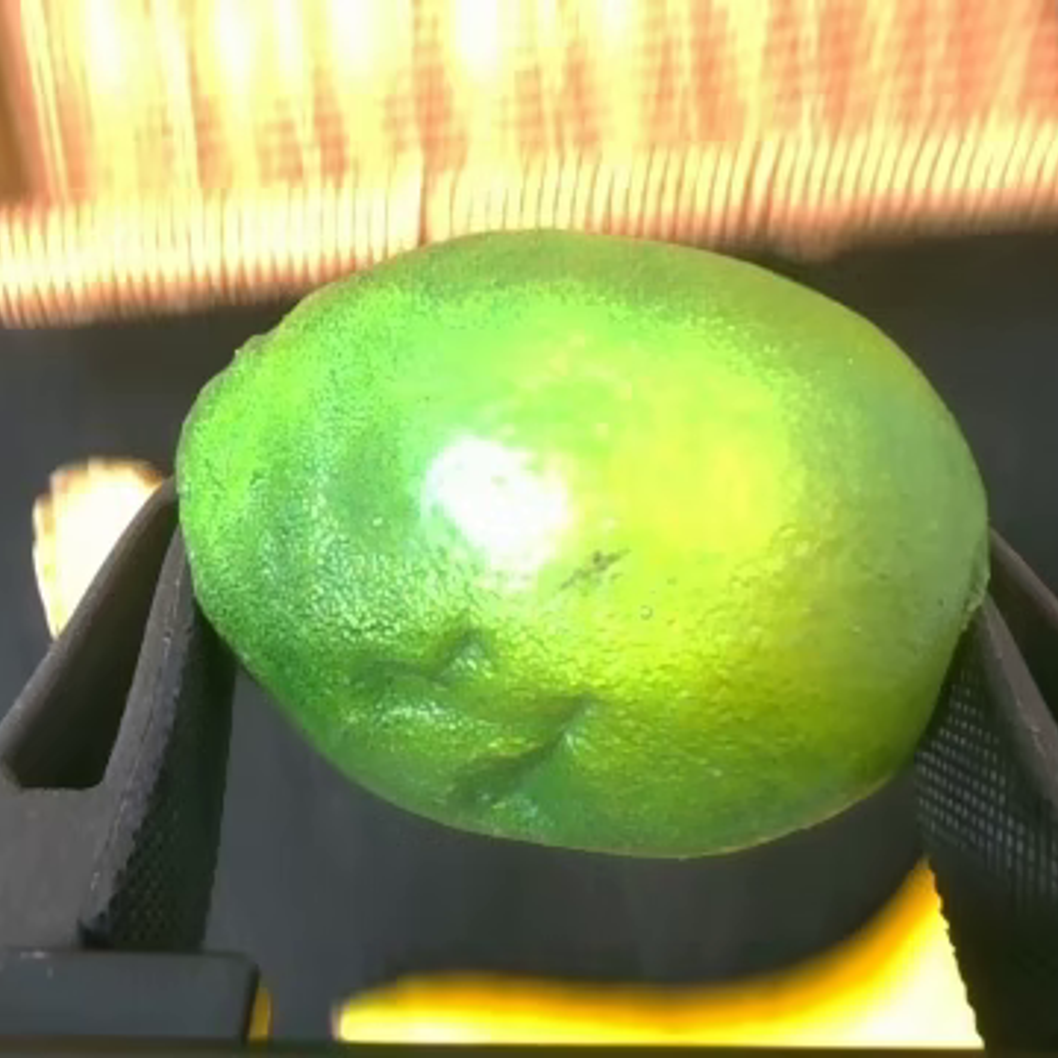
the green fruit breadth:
8.0 cm
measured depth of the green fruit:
7.8 cm
